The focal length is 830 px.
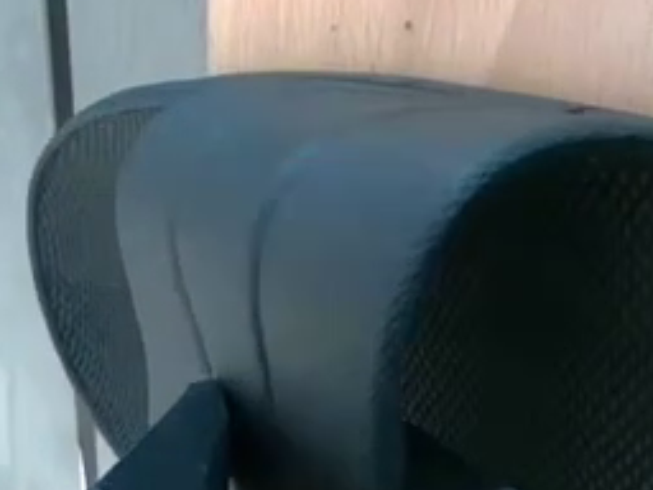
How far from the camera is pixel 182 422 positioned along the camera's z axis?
0.292ft

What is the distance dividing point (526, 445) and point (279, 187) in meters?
0.059

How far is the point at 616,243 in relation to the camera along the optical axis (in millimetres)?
113

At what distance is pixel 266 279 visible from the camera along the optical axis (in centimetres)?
9.6

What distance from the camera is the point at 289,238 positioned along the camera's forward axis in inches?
3.69

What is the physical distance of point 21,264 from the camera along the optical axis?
2.012m

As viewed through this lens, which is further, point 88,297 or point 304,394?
point 88,297

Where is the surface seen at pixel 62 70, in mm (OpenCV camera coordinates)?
(-572, -379, 1739)

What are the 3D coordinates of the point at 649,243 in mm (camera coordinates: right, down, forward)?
(40, 0, 111)

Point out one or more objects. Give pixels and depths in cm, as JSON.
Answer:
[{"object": "black slide", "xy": [309, 399], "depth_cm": 9.0}]

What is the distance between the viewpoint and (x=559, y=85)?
4.67 inches

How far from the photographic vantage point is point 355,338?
8.4cm

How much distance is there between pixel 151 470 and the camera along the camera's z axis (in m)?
0.076

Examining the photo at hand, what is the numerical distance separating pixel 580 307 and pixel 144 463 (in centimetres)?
6.7

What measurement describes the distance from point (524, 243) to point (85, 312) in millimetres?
82

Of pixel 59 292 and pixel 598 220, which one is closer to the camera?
pixel 598 220
